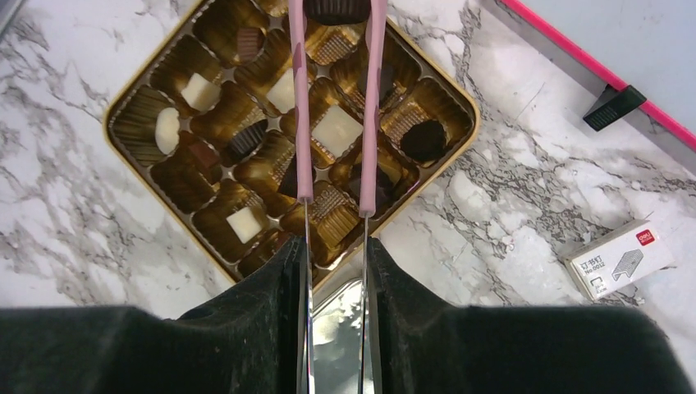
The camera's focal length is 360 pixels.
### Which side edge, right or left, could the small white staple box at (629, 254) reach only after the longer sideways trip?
left

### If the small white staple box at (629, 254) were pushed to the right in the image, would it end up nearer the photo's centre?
no

